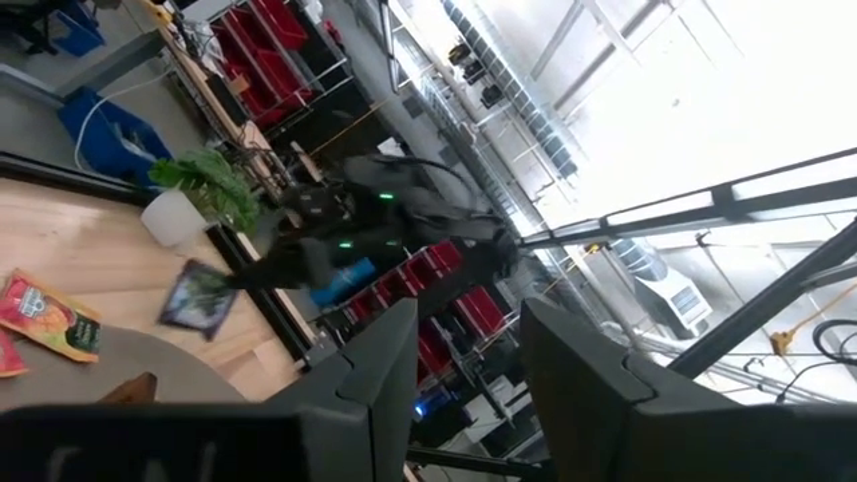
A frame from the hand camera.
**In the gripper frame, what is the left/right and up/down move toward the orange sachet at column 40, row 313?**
To center the orange sachet at column 40, row 313 on the tool axis, the gripper moves 31.3 cm left and 10.8 cm down.

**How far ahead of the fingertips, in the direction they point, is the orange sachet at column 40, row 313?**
Approx. 19.6 cm.

